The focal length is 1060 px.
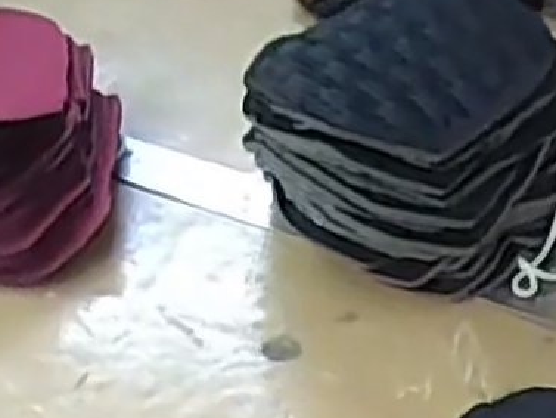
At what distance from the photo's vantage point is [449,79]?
34.2cm

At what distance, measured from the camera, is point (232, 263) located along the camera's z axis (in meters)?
0.375

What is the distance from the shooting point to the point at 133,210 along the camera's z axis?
1.301ft

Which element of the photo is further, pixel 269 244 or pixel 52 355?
pixel 269 244

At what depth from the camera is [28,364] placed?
0.337 m

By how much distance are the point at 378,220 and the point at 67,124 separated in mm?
118

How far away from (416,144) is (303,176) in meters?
0.043

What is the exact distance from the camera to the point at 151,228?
1.282 ft

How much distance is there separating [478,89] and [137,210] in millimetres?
136

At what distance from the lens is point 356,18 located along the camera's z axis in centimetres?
37.0

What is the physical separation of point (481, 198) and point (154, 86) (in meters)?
0.189

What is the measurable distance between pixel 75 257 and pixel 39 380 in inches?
1.96

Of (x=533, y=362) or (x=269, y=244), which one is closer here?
(x=533, y=362)

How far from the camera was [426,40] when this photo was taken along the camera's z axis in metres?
0.354

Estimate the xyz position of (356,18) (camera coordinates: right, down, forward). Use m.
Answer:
(0.027, -0.067, 0.370)

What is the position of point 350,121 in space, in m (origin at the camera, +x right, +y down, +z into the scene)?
(0.022, -0.026, 0.318)

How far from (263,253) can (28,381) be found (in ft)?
0.302

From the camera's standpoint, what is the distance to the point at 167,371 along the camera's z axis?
337 millimetres

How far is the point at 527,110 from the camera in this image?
346 millimetres

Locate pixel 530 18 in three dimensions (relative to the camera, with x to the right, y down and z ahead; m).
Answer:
(0.089, -0.067, 0.370)
